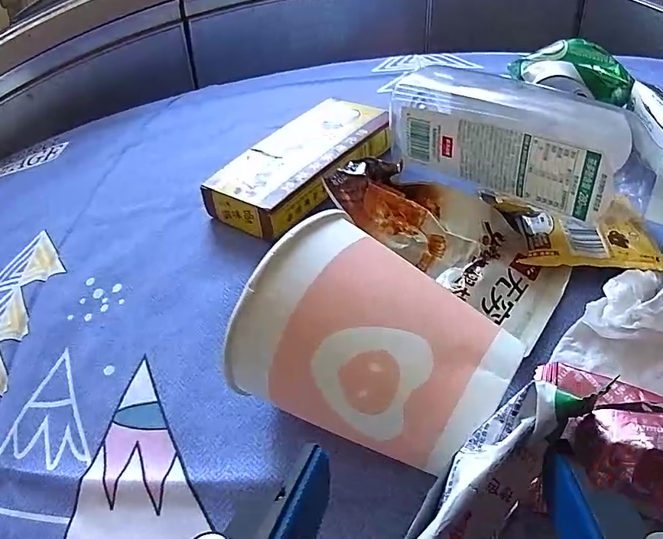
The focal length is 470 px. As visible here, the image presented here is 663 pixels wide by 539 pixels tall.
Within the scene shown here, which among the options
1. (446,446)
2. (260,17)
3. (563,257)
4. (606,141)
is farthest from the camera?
(260,17)

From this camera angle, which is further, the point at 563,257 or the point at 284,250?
the point at 563,257

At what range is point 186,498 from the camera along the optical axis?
6.53 inches

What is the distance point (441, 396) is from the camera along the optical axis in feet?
0.41

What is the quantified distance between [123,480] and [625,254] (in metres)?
0.26

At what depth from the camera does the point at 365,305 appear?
141 millimetres

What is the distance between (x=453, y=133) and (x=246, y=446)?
0.592ft

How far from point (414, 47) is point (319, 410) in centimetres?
74.7

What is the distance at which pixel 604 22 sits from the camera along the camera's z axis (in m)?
0.75

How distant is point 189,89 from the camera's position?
0.63 meters

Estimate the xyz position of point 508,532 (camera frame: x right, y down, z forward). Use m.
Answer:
(0.059, 0.092, 0.138)

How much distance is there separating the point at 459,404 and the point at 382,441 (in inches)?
1.07

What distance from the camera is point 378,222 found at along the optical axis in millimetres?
219

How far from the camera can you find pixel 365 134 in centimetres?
28.2

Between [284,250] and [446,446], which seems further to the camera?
[284,250]

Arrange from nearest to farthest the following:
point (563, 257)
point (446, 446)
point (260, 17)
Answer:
point (446, 446)
point (563, 257)
point (260, 17)

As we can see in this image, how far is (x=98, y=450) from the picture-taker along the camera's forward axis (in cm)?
18.6

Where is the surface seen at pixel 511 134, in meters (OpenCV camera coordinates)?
(0.085, -0.069, 0.214)

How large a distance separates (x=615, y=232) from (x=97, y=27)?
2.111 ft

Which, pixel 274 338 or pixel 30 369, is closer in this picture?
pixel 274 338

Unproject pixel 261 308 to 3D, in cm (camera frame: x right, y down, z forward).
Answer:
(-2.2, 1.2, 14.5)

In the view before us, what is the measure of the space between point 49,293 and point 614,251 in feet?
1.08

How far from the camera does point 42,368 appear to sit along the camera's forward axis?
222 millimetres
